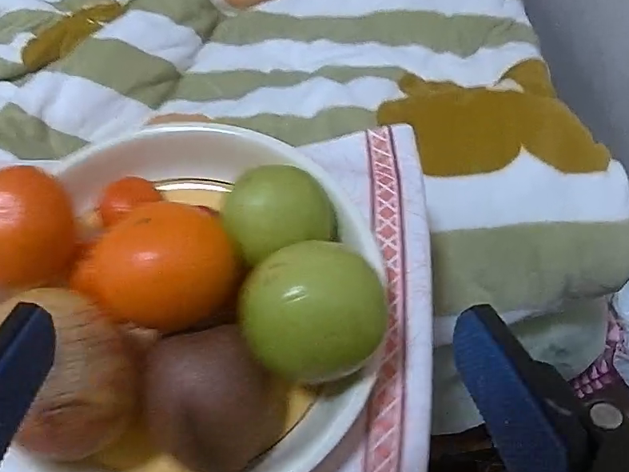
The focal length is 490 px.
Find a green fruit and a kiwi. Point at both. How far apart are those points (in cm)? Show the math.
Green fruit: pixel (312, 308), depth ≈ 16.0 cm
Kiwi: pixel (214, 410), depth ≈ 16.6 cm
Gap across the image ≈ 5.3 cm
Depth gap = 16.6 − 16.0 = 0.6 cm
Total distance = √(gap across the image² + depth gap²) = √(5.3² + 0.6²) = 5.3 cm
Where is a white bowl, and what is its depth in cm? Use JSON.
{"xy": [161, 153], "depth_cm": 27.2}
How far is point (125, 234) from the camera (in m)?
0.19
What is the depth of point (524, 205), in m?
0.35
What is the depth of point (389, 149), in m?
0.30
